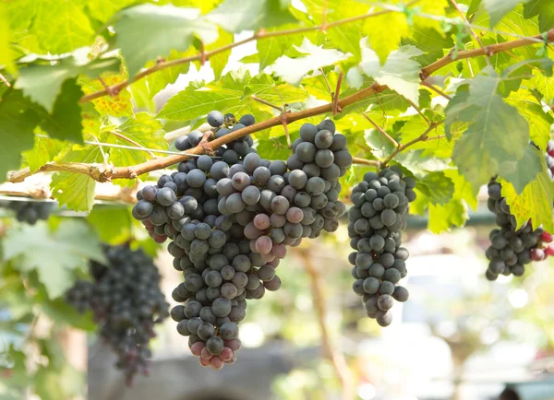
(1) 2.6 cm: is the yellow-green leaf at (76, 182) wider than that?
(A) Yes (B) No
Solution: (A)
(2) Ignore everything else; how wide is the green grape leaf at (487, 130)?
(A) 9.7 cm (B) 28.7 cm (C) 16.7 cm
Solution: (A)
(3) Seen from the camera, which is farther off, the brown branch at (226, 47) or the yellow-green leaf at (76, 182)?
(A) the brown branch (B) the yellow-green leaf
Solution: (B)
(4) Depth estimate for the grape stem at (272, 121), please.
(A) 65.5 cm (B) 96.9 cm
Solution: (B)
